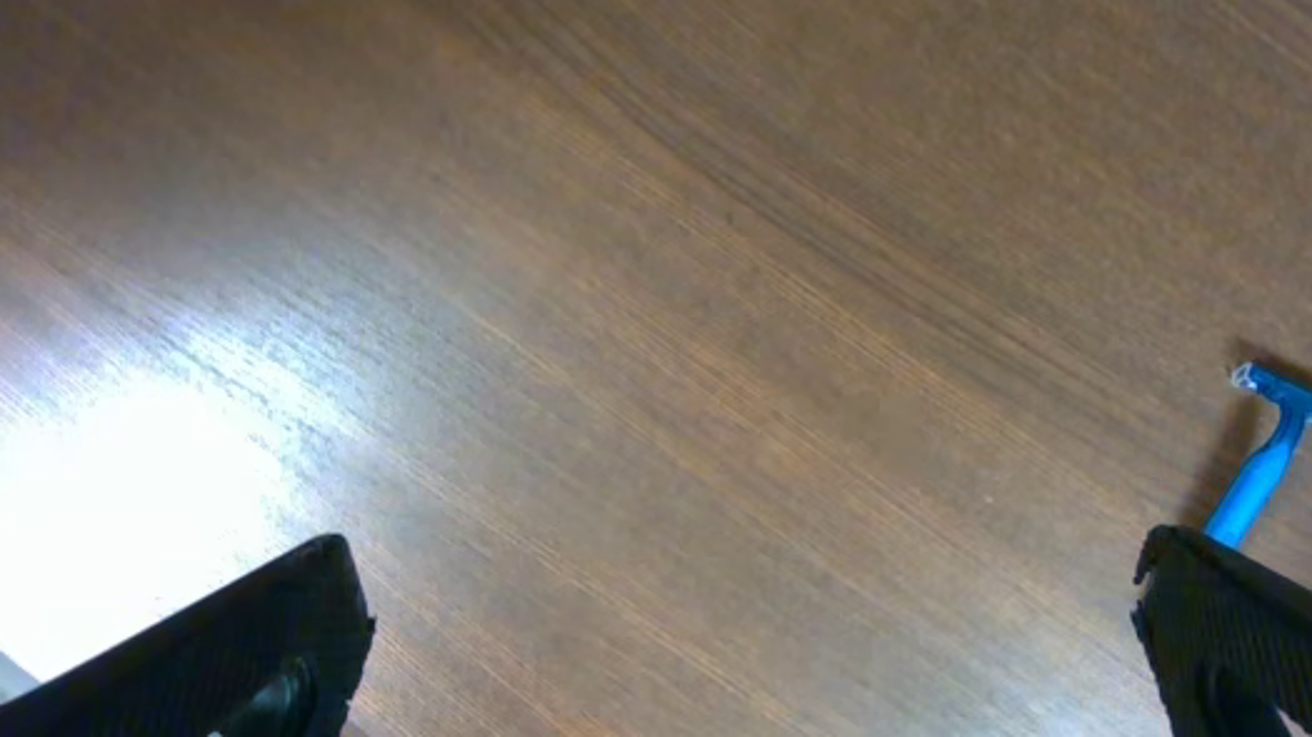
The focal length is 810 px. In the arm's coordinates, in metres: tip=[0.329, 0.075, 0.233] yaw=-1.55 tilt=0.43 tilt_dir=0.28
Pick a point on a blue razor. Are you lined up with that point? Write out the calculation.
Blue razor: at (1305, 408)
Spot straight below the gripper: (829, 348)
Gap right in the image ~ 0.183 m
Gap up in the image ~ -0.018 m
Image right, in the arm's axes = (cos(yaw), sin(yaw)) = (cos(-1.55), sin(-1.55)) = (0.021, -1.000)
Image up, in the arm's axes = (-sin(yaw), cos(yaw)) = (1.000, 0.021)
Move = gap right * image right + gap up * image up = 0.183 * (0.021, -1.000) + (-0.018) * (1.000, 0.021) = (-0.014, -0.183) m
New position = tip + move = (0.329, 0.075) + (-0.014, -0.183) = (0.315, -0.108) m
Length of the move = sqrt((-0.014)**2 + (-0.183)**2) = 0.184 m
Lined up (within 0.02 m)? 0.184 >= 0.02, so no
